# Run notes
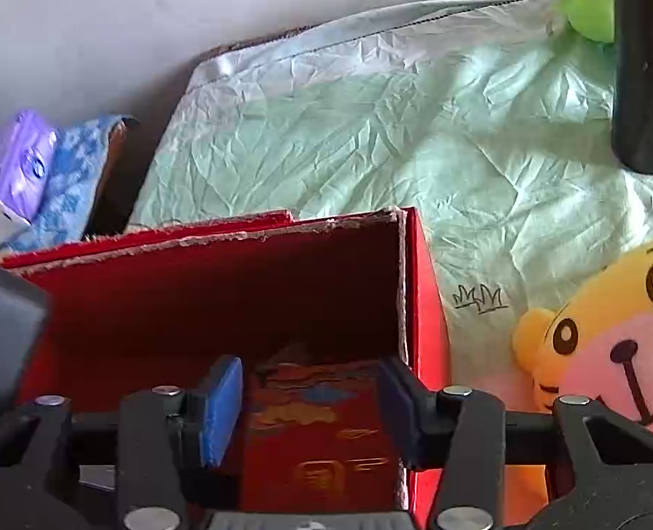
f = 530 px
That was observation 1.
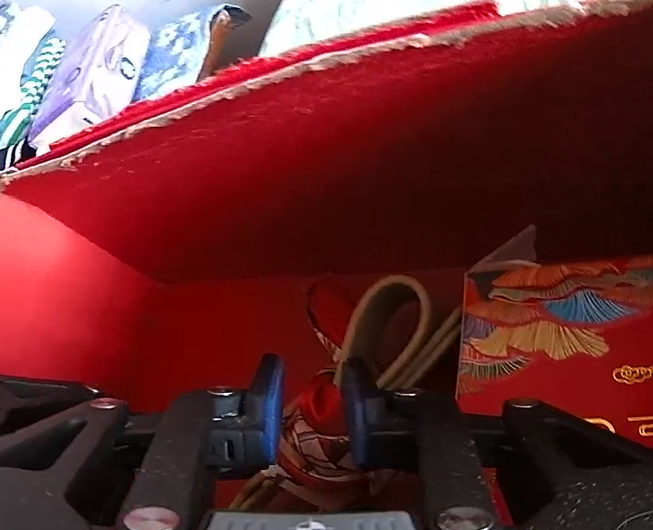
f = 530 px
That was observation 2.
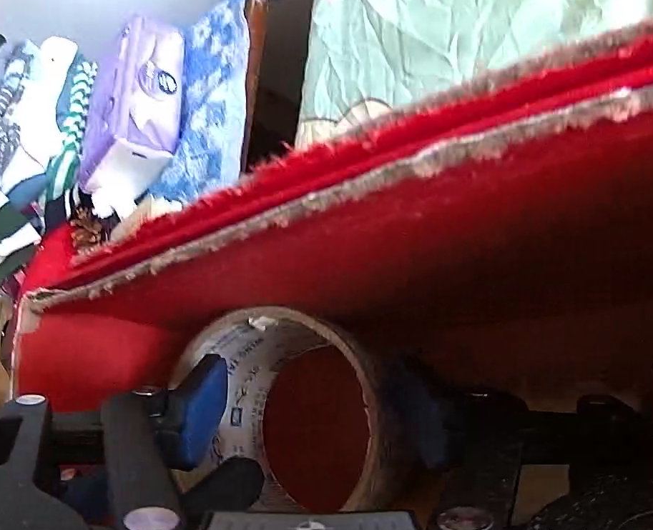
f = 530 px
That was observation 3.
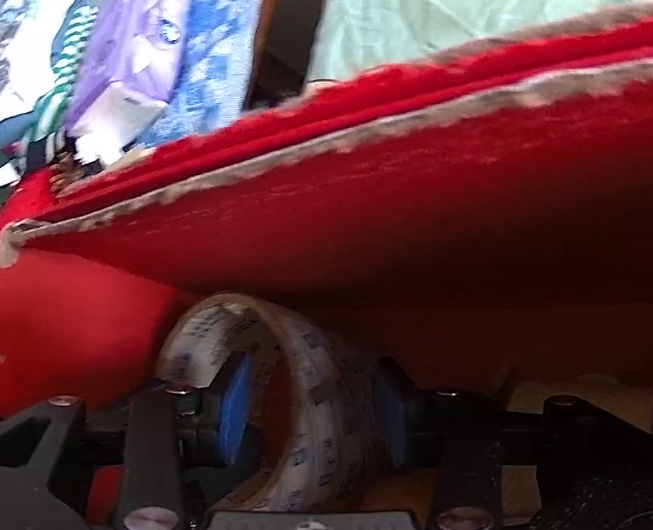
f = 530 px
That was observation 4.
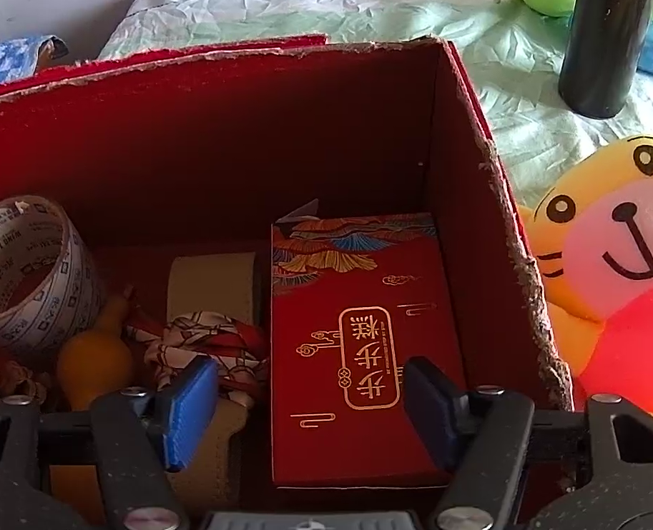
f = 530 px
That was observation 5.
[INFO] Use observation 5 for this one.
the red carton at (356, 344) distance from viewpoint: 224 mm
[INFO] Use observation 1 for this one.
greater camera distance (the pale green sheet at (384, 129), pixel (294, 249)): The pale green sheet at (384, 129)
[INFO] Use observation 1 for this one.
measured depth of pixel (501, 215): 347 mm
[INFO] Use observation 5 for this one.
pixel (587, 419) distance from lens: 84 mm
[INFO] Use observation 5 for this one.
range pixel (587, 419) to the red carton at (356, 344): 144 mm
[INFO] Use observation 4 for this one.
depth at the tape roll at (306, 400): 156 mm
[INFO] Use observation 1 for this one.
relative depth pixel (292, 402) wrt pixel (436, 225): -87 mm
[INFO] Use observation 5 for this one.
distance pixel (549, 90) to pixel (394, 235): 236 mm
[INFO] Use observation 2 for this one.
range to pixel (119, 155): 191 mm
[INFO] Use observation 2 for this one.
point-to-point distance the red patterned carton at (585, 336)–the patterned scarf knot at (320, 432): 87 mm
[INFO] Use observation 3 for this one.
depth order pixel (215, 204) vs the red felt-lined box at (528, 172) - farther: Pixel (215, 204)
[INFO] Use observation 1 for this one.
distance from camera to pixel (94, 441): 82 mm
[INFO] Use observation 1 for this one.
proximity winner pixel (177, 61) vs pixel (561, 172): Pixel (561, 172)
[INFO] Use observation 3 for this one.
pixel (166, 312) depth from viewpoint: 197 mm
